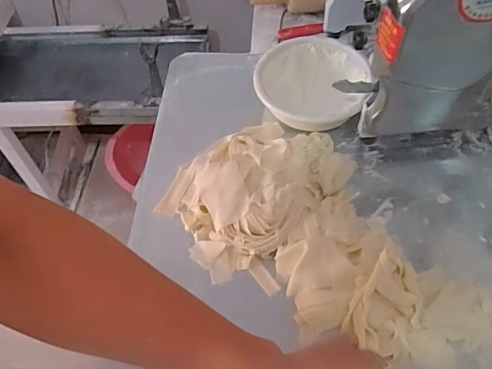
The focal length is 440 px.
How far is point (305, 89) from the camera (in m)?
0.70
